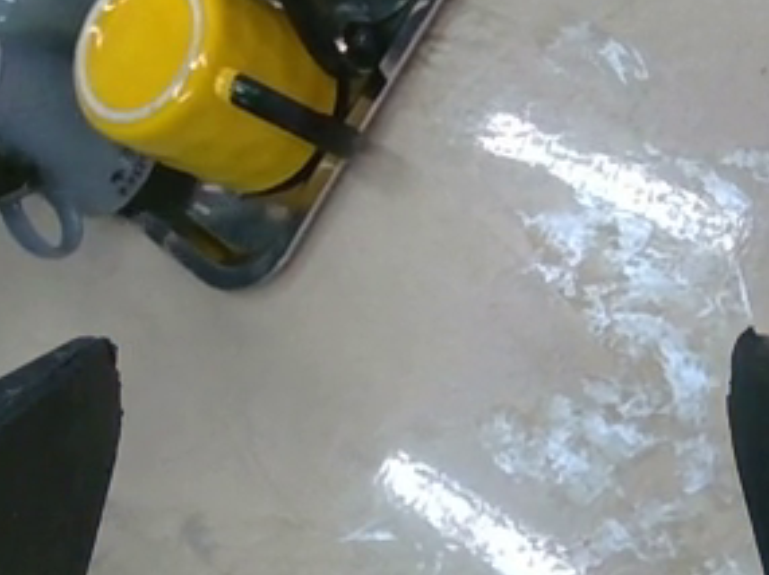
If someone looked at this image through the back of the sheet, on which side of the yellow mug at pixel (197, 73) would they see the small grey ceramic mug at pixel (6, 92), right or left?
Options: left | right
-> right
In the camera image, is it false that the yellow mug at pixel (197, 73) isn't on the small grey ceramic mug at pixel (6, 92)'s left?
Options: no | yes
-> no
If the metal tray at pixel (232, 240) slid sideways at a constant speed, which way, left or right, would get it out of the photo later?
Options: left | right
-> right
